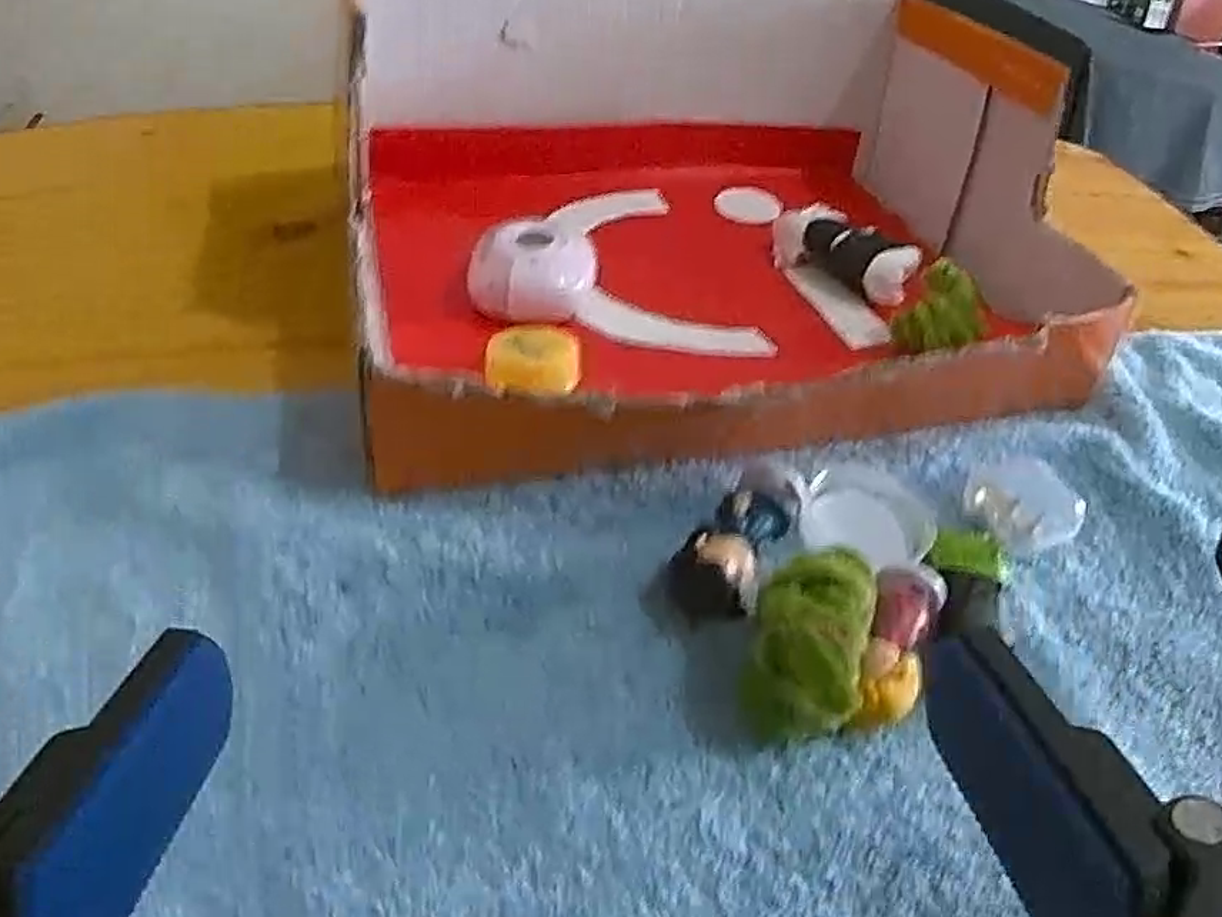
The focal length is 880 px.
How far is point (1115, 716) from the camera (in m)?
0.205
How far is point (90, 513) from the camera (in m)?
0.232
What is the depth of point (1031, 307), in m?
0.350
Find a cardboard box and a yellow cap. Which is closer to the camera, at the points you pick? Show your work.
Cardboard box: at (516, 64), depth ≈ 39.4 cm
Yellow cap: at (540, 360), depth ≈ 27.9 cm
Compare the depths: 27.9 < 39.4
Answer: yellow cap
